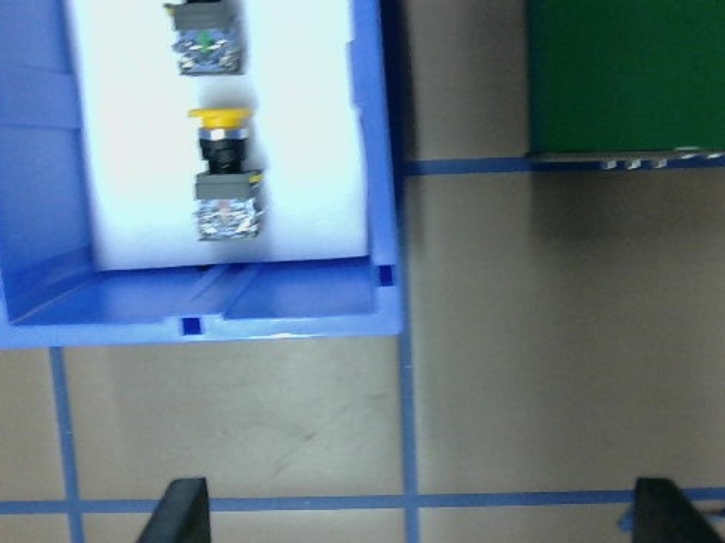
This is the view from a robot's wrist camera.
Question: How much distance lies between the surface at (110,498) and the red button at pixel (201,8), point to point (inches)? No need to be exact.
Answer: 14 inches

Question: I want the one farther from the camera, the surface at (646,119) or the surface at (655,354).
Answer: the surface at (655,354)

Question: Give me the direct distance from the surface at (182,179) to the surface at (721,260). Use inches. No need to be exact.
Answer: 14 inches

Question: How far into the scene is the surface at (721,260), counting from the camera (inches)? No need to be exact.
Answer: 18 inches

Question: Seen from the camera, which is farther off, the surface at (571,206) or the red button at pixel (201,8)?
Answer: the surface at (571,206)

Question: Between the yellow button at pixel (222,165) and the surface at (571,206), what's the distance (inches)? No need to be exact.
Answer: 9 inches

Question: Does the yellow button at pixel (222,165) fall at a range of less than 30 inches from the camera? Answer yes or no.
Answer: yes

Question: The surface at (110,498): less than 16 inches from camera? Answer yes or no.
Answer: no

